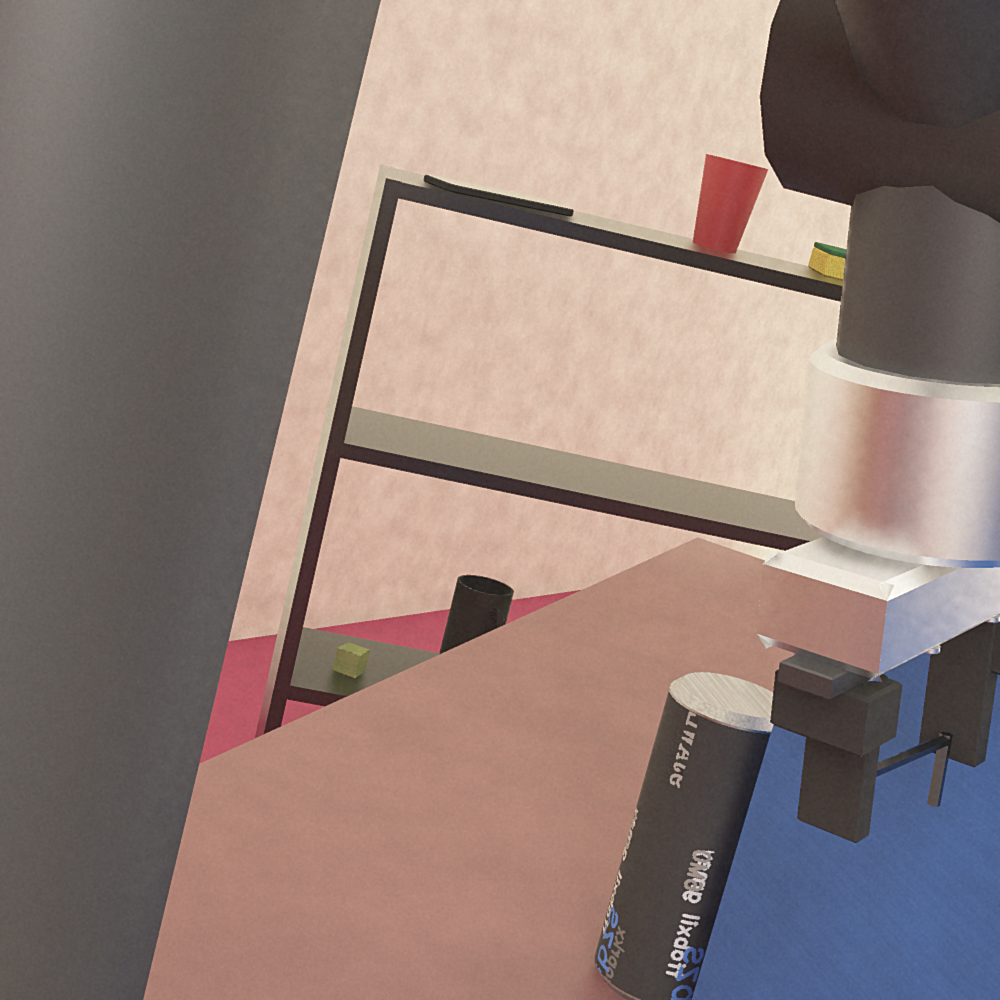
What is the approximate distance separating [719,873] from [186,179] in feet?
1.888

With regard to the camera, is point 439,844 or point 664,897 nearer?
point 664,897

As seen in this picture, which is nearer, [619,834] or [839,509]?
[839,509]

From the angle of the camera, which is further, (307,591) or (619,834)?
(307,591)

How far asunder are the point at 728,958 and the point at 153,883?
50.5cm

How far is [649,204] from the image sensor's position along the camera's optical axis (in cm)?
420.4

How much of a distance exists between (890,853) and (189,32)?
0.472 metres

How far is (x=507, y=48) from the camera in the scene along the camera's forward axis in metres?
3.604

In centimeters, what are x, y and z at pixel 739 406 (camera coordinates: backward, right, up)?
(-489.4, 69.4, 27.1)

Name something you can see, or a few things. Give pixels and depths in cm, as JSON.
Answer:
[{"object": "hex key", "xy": [924, 748], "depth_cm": 47.6}]

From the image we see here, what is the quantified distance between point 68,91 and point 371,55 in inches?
129.23

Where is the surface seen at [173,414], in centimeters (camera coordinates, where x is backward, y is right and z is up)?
(-15.2, -2.9, 0.8)

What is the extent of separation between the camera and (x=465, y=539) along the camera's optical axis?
4079 mm

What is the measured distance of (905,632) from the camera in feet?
1.351

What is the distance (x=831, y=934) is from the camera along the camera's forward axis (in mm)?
583

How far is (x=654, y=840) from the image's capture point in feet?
2.245

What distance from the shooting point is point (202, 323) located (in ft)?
0.496

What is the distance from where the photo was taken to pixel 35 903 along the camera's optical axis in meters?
0.160
